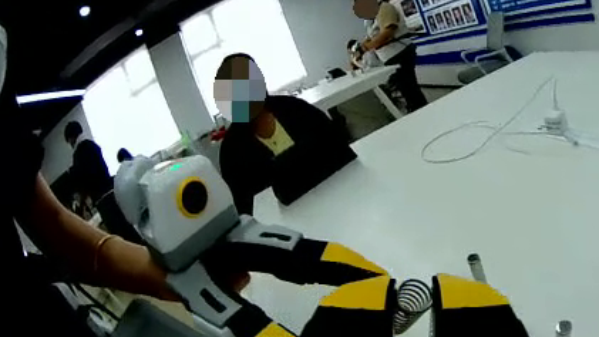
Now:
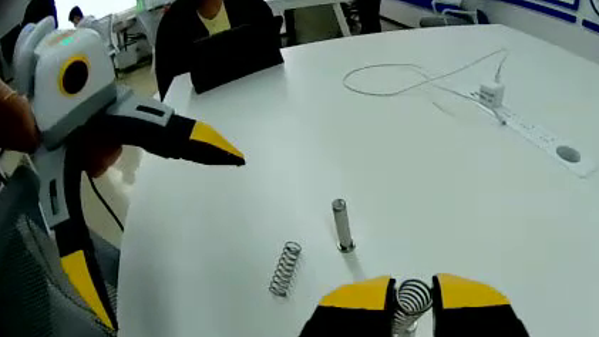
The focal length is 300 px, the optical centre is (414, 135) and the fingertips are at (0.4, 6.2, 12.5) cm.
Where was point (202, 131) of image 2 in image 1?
[334, 251]
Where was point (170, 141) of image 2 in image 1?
[301, 266]
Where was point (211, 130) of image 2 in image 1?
[343, 248]
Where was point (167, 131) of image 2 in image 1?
[296, 255]
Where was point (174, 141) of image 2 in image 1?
[305, 265]
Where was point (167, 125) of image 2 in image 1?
[294, 249]
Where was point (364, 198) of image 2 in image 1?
[491, 250]
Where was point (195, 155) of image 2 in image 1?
[329, 278]
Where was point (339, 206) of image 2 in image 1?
[473, 260]
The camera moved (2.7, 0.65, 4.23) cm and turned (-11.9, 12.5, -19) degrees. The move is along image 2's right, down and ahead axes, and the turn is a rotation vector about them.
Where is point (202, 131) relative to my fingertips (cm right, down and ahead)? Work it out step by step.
In image 1: (334, 251)
Lens distortion: too large to triangulate
Estimated depth ≈ 18.1 cm
Right of the camera ≈ -15.6 cm
Down from the camera ≈ -0.3 cm
Offset = (right, down, depth) - fingertips = (-15.6, -0.3, 18.1) - (0.4, 6.2, 12.5) = (-16.0, -6.5, 5.6) cm
Would closing now pinch that exact spot? no
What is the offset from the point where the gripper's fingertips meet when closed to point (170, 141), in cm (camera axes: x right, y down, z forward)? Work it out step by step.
In image 1: (301, 266)
Lens distortion: too large to triangulate
Estimated depth ≈ 16.3 cm
Right of the camera ≈ -17.7 cm
Down from the camera ≈ 0.4 cm
Offset = (right, down, depth) - fingertips = (-17.7, 0.4, 16.3) - (0.4, 6.2, 12.5) = (-18.1, -5.8, 3.8) cm
Would closing now pinch that exact spot? no
